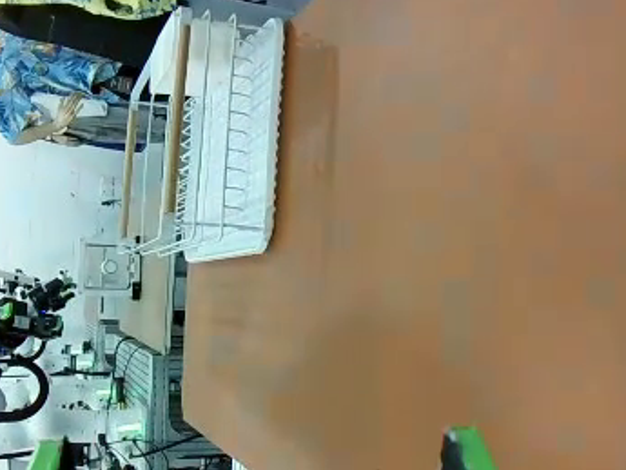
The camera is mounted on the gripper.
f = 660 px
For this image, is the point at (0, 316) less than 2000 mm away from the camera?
yes
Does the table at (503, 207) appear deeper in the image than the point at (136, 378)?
no
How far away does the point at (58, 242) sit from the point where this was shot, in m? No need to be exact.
approximately 4.83 m
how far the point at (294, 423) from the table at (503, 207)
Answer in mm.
approximately 390 mm
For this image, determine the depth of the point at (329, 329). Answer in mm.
approximately 656 mm
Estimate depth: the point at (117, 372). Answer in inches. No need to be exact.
approximately 104 in
